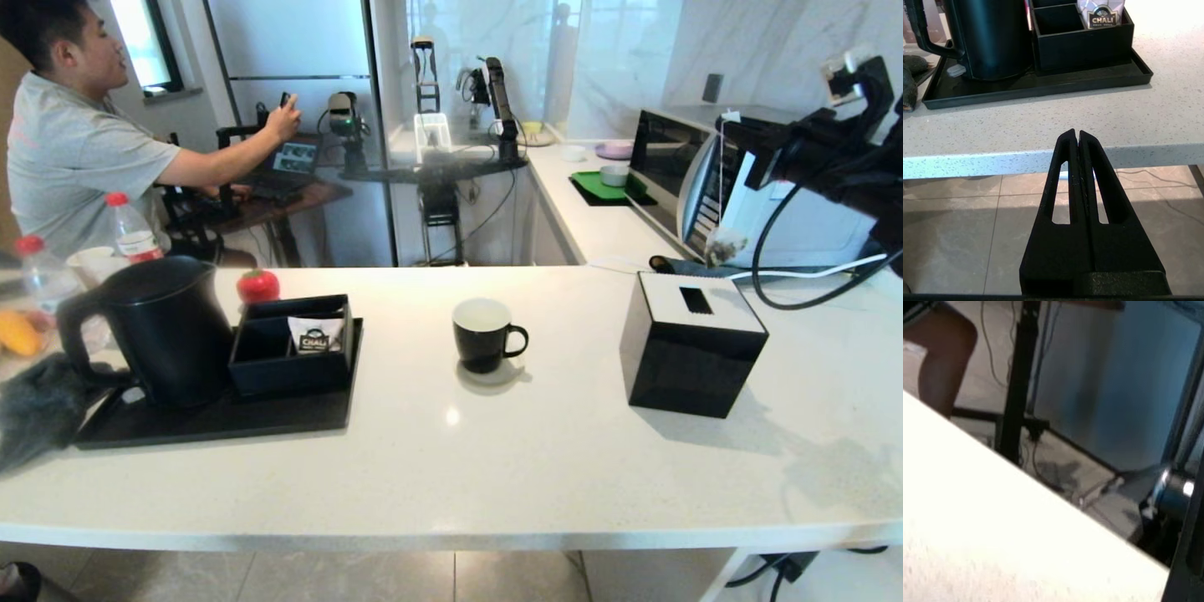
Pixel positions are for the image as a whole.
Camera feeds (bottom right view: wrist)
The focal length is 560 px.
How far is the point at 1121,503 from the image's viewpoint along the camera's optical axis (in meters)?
1.65

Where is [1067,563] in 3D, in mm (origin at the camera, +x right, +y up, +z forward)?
(17, -112, 587)

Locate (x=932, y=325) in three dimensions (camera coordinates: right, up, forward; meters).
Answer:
(-0.310, 0.340, 1.646)

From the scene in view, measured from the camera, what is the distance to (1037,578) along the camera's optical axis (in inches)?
22.38

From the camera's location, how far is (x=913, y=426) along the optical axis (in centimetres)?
75.0

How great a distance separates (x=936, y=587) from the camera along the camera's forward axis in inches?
21.65

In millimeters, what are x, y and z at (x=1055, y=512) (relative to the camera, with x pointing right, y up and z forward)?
(6, -67, 647)

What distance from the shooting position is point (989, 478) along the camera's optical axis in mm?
684

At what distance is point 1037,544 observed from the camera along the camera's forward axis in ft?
1.99

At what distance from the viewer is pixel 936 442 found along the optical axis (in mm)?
729

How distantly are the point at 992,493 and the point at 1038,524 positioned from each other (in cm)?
6.7

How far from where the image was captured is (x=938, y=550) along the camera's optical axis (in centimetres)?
58.8

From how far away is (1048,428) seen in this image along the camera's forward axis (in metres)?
2.15

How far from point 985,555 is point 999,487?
107 millimetres
